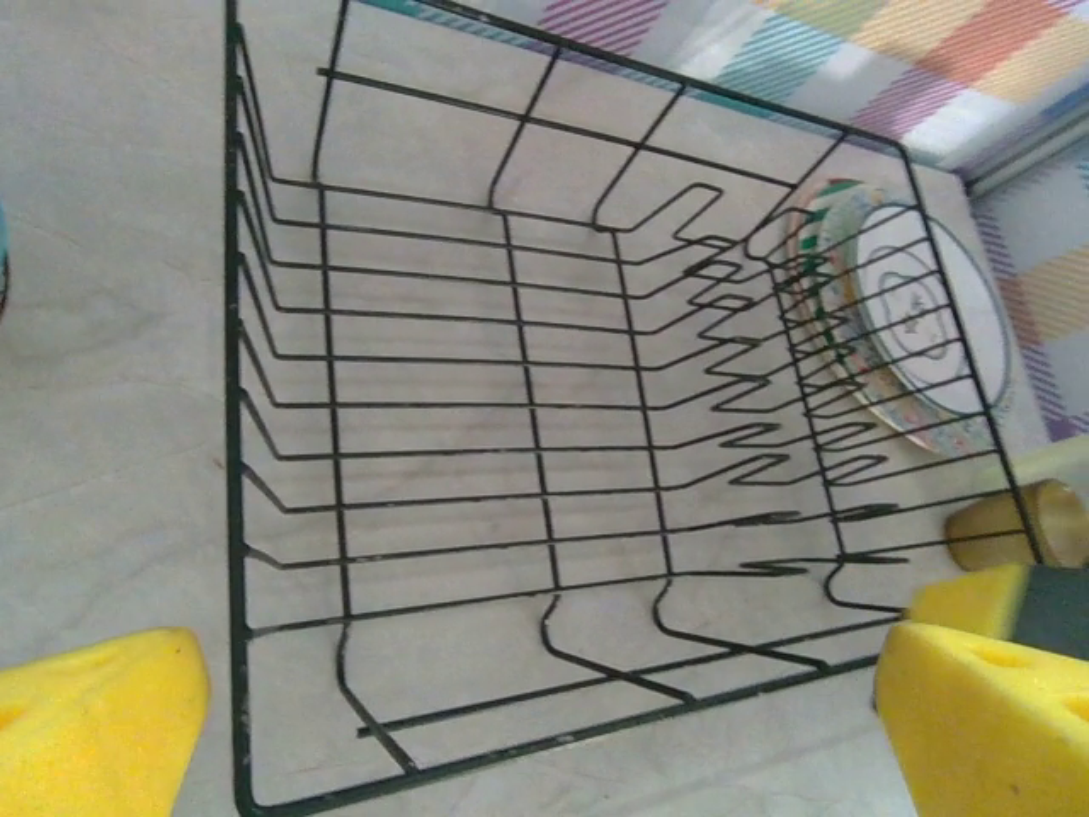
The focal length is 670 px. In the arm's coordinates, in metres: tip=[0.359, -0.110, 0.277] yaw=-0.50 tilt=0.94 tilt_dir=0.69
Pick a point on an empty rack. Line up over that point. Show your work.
Empty rack: at (511, 426)
Spot straight below the gripper: (281, 683)
Gap right in the image ≈ 0.110 m
Gap up in the image ≈ 0.141 m
Image right, in the arm's axes = (cos(yaw), sin(yaw)) = (cos(-0.50), sin(-0.50)) = (0.878, -0.479)
Image up, in the arm's axes = (-sin(yaw), cos(yaw)) = (0.479, 0.878)
Move = gap right × image right + gap up × image up = 0.110 × (0.878, -0.479) + 0.141 × (0.479, 0.878) = (0.164, 0.071) m
New position = tip + move = (0.359, -0.110) + (0.164, 0.071) = (0.523, -0.039) m
Length of the move = √(0.164² + 0.071²) = 0.179 m
Lined up before moving (within 0.02 m)? 0.179 ≥ 0.02, so no
